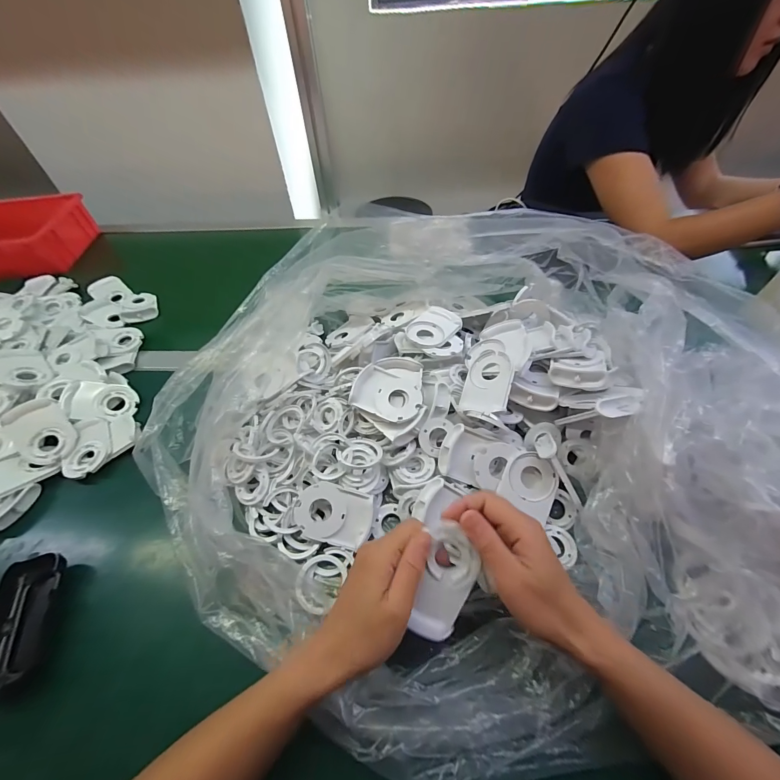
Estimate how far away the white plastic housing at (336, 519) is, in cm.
36.2
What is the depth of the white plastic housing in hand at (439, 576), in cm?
27.7
